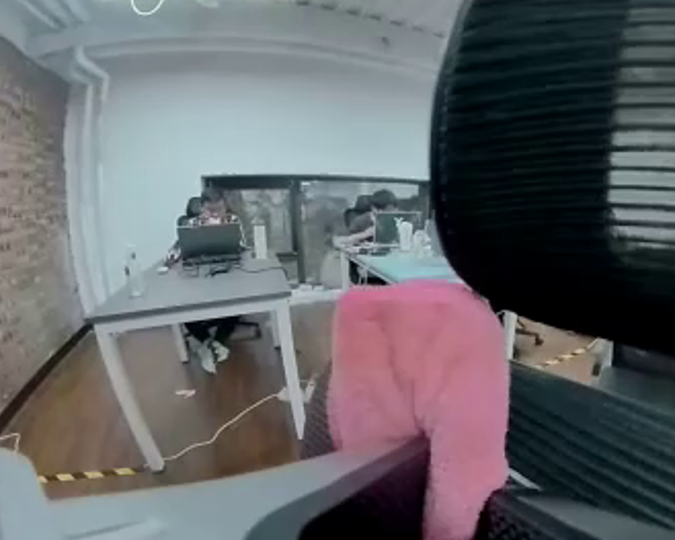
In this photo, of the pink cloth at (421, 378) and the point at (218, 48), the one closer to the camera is the pink cloth at (421, 378).
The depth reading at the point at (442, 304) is 10cm.
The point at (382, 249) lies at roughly 208cm from the camera.
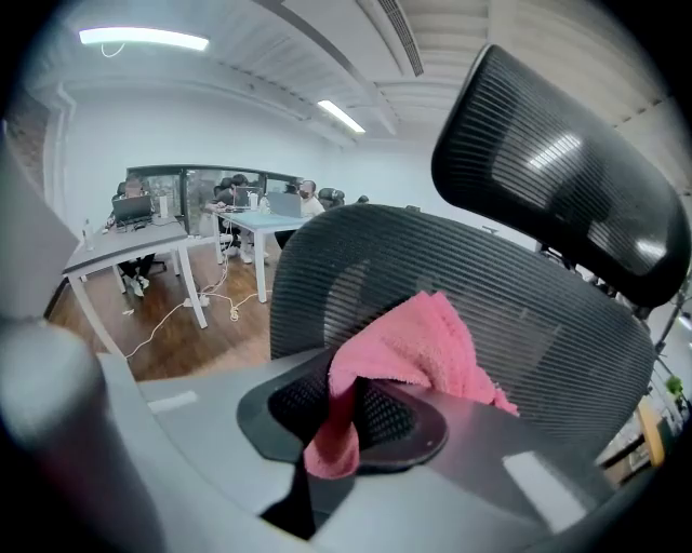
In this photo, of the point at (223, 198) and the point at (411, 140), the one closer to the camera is the point at (223, 198).
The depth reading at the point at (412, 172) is 298cm.
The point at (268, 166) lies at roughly 281cm from the camera.
